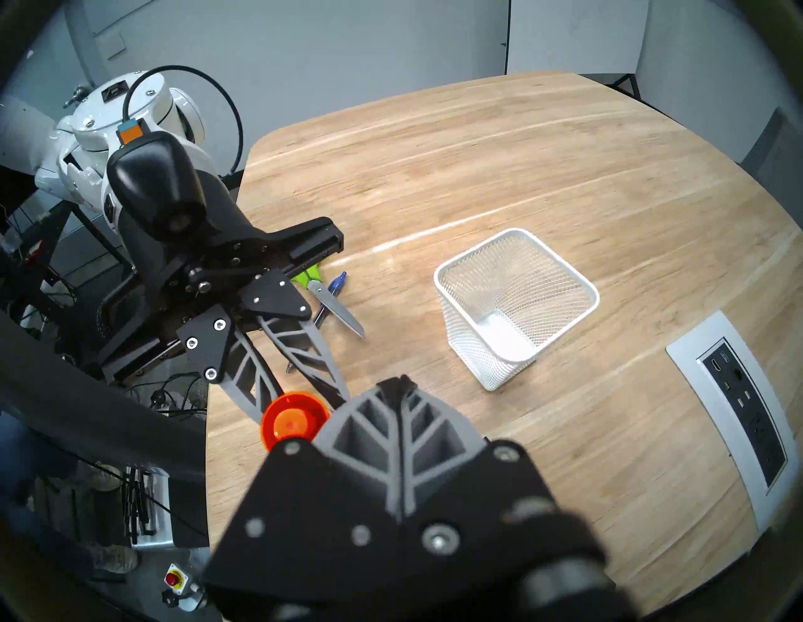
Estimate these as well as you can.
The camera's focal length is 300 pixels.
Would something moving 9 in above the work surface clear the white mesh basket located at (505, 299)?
Yes
